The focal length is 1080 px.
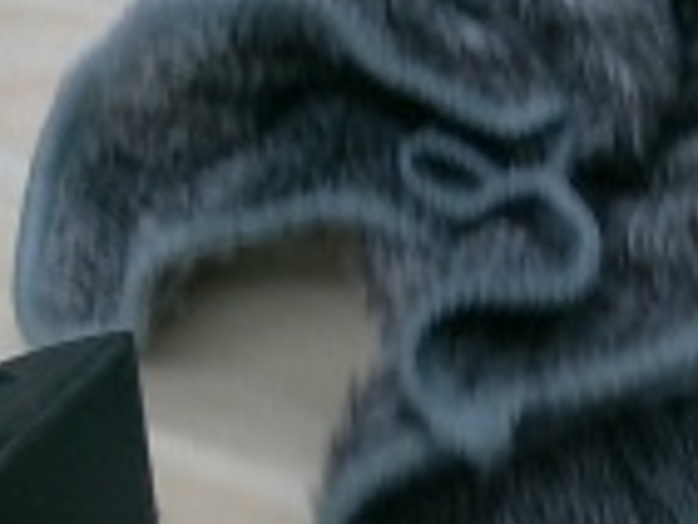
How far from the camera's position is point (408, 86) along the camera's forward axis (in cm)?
16.5

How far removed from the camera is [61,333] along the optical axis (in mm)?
191

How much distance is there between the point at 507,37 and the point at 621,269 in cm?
4.1

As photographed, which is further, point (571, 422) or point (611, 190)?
point (611, 190)

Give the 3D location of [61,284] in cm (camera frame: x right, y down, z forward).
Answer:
(-4.6, 0.4, 19.1)

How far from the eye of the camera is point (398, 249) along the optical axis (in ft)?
0.533

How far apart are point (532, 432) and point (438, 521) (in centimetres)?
1.8

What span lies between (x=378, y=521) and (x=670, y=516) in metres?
0.044

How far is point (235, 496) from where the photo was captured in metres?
0.174

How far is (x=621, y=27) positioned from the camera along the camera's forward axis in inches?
6.36

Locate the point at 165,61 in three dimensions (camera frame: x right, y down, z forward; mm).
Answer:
(-27, -30, 174)

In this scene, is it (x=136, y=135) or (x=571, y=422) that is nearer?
(x=571, y=422)

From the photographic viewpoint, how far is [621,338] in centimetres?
14.7

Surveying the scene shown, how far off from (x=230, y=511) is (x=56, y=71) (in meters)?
0.105

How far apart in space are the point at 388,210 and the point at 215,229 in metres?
0.029

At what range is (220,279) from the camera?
0.646 feet

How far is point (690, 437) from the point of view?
151 mm

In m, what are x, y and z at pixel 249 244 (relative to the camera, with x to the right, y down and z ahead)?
(-0.016, -0.003, 0.199)

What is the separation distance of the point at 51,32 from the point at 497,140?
11.6 cm

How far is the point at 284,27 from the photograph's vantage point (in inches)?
6.58
